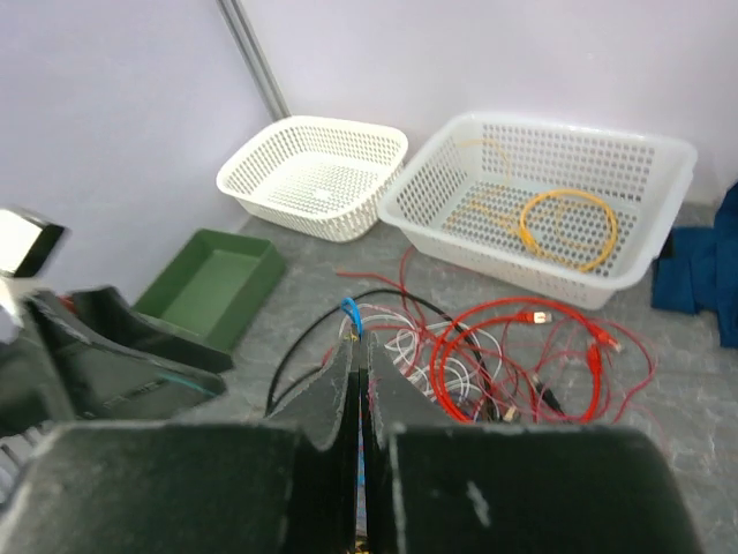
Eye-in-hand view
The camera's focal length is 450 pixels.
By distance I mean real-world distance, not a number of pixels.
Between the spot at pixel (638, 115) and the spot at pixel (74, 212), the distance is 33.0 inches.
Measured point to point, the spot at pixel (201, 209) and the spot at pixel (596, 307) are 28.2 inches apart.
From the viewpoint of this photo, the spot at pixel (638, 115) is 23.7 inches away.
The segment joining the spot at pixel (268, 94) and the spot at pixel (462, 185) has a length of 18.2 inches.
